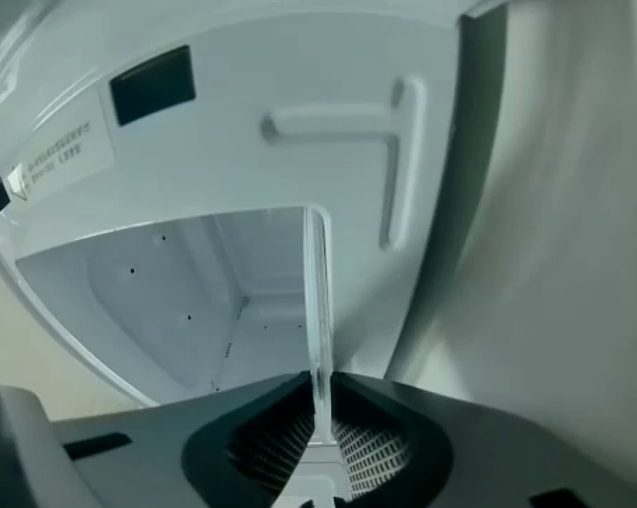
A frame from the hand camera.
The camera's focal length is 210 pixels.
If I'm looking through this camera, how far away is the surface at (x=284, y=243), in cm?
35.4 cm
Compared with the surface at (x=196, y=263), is the surface at (x=493, y=260) closer to the camera? Yes or no?
yes
The surface at (x=150, y=387): how much farther than the surface at (x=396, y=302), in cm?
7.9 cm
